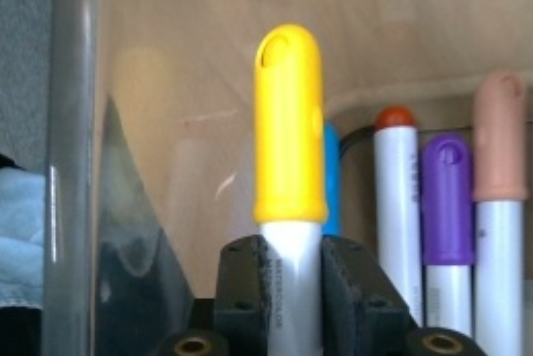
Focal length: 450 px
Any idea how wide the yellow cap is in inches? roughly 0.7 inches
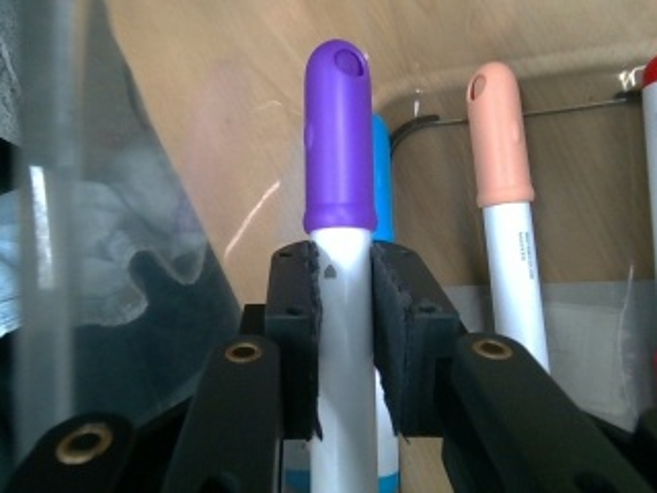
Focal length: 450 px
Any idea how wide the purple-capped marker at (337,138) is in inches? roughly 0.7 inches
